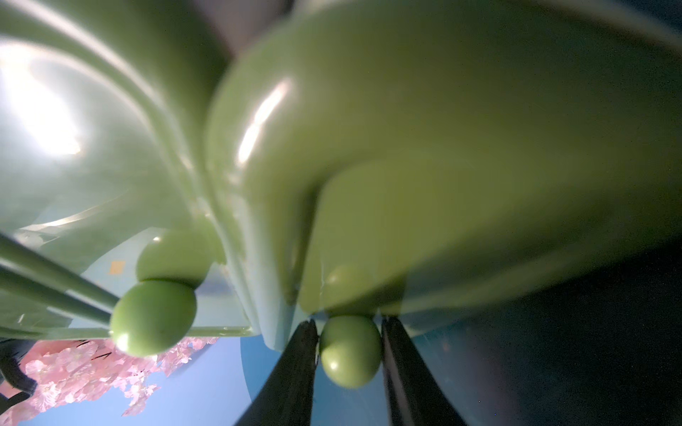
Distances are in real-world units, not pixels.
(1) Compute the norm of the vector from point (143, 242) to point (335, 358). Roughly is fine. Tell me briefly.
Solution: 64 mm
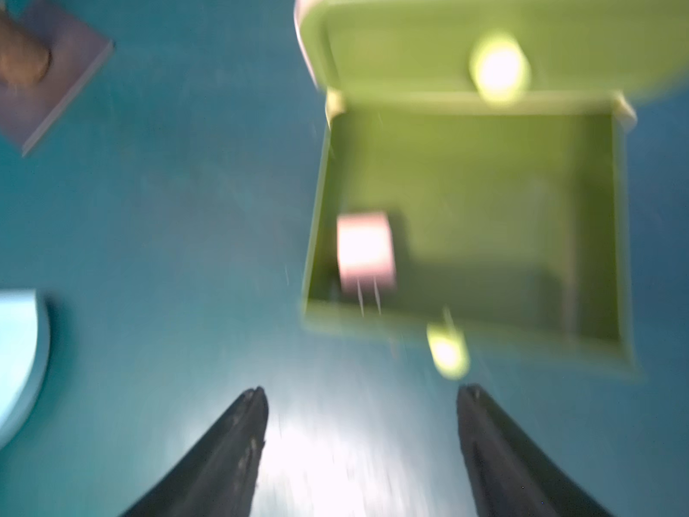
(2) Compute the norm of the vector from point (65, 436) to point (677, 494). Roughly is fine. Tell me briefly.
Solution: 461 mm
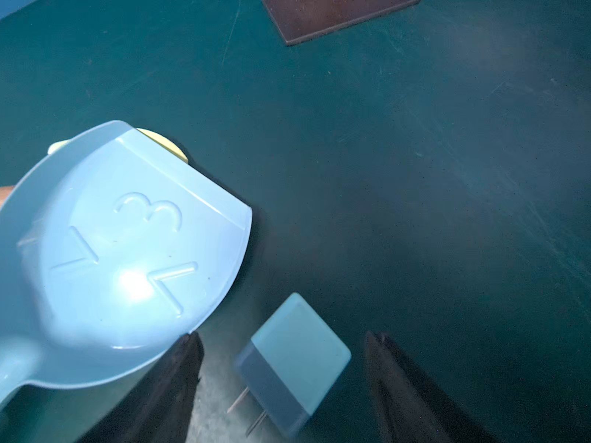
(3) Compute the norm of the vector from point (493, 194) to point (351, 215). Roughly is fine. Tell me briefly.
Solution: 106 mm
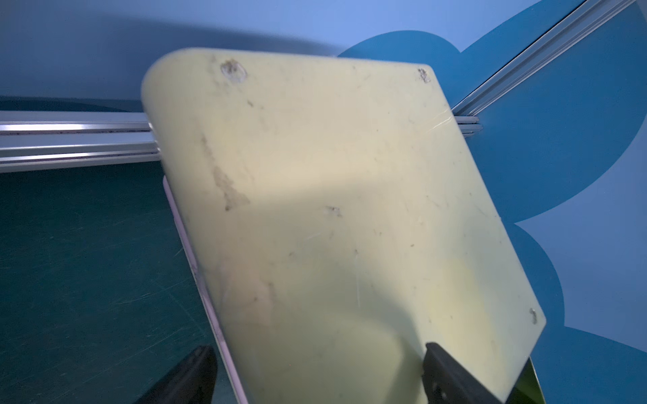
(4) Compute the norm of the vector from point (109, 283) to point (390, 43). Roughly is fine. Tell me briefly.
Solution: 418 mm
